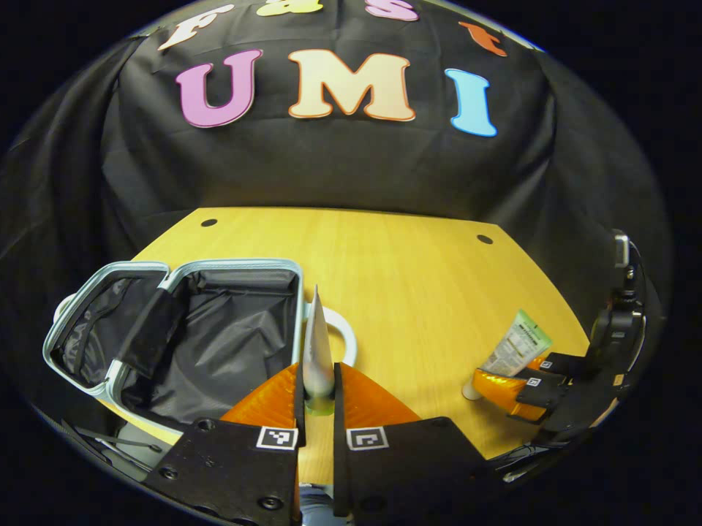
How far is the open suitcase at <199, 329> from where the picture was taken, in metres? 0.288 m
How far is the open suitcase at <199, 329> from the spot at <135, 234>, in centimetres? 79.5 cm
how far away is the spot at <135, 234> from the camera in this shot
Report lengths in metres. 0.656 m
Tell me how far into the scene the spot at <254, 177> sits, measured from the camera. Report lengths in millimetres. 636 mm
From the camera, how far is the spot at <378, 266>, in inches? 18.9 in
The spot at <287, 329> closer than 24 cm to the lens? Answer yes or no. No
